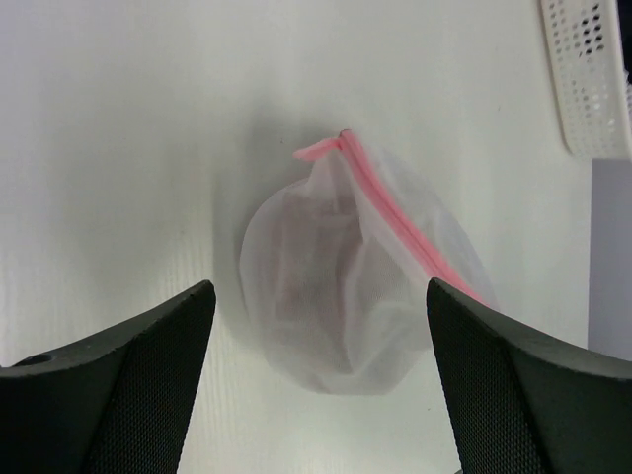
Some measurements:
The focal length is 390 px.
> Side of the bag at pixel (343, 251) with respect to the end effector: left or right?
right
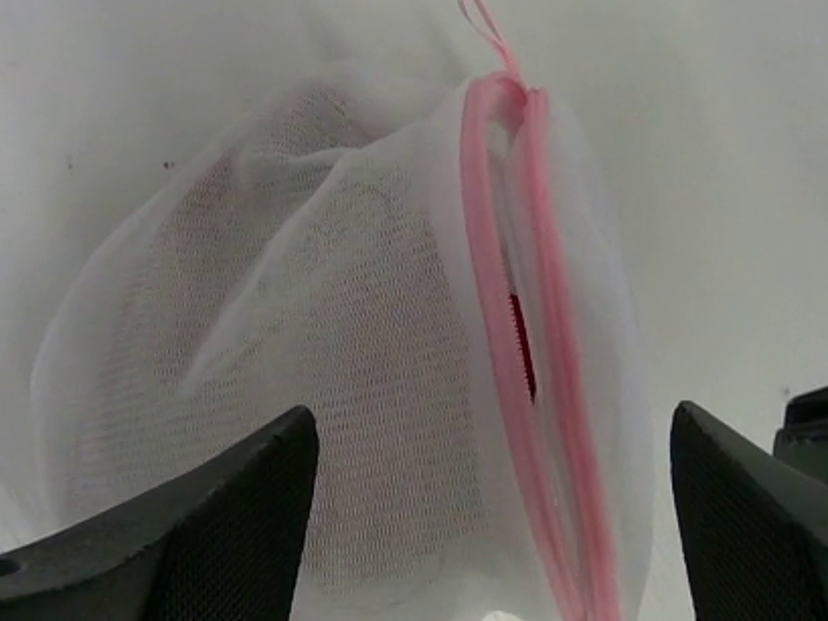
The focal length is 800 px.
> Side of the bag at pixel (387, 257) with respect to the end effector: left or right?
left
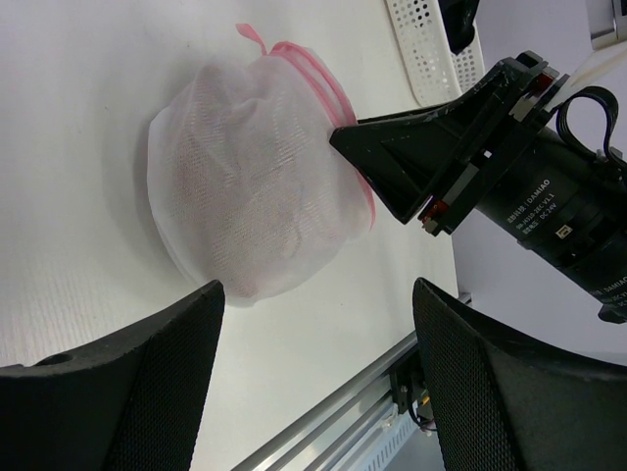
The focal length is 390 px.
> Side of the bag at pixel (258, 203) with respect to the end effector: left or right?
left
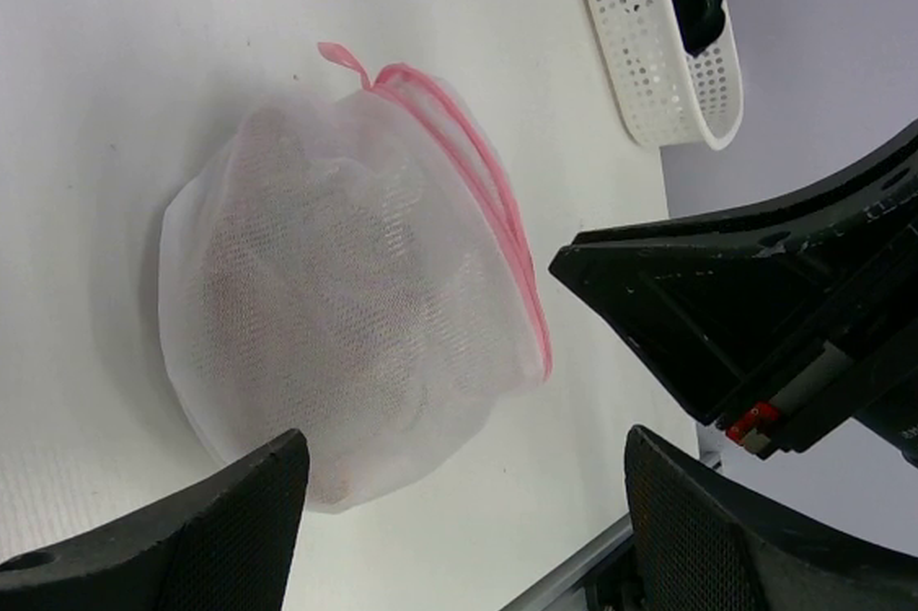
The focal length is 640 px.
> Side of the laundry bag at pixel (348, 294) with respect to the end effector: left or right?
left
